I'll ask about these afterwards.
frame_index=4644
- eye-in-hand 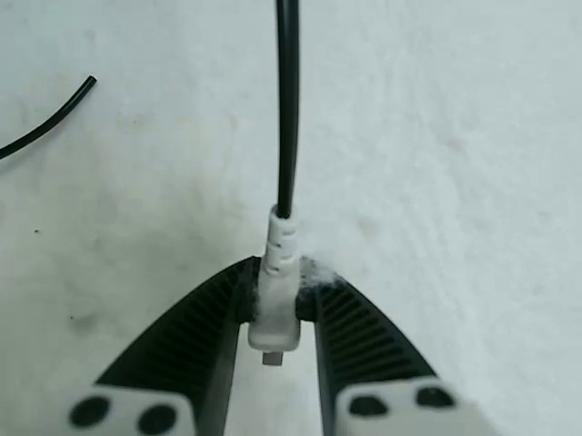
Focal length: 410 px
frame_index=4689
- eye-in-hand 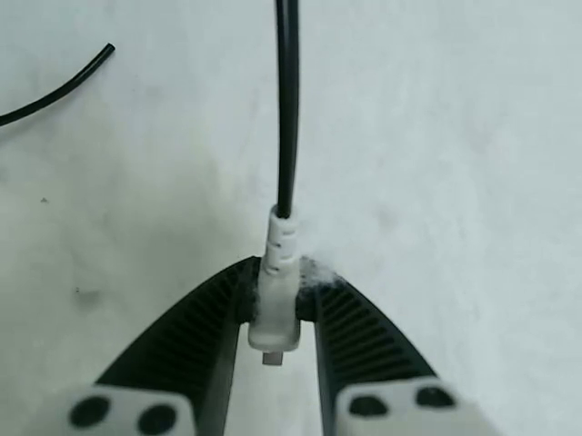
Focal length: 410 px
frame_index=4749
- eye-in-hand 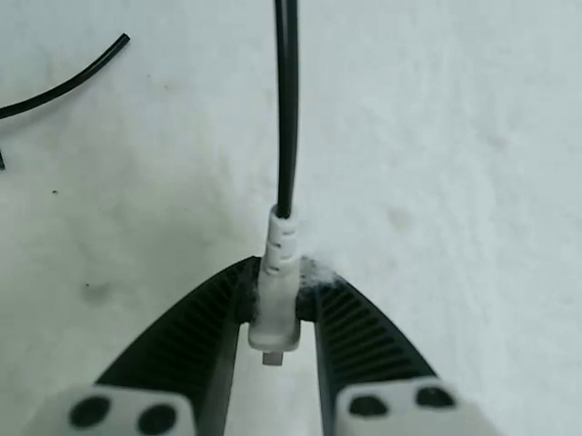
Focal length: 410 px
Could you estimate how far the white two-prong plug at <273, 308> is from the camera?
12.3cm
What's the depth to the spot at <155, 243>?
16.8cm
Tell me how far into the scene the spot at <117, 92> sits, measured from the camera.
17.4cm
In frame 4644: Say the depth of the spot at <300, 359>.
16.7cm
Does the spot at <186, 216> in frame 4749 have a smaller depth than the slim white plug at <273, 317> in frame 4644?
no
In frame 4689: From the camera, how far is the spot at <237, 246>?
16.7cm
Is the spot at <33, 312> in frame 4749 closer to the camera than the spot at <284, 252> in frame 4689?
no
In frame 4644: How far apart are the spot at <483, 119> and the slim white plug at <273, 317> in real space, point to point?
12.2cm
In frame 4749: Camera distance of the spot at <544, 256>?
16.4cm
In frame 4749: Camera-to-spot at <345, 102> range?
17.1cm
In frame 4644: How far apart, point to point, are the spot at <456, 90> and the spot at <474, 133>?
2.0cm
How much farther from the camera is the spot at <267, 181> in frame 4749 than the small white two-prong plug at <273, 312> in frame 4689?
4.6cm
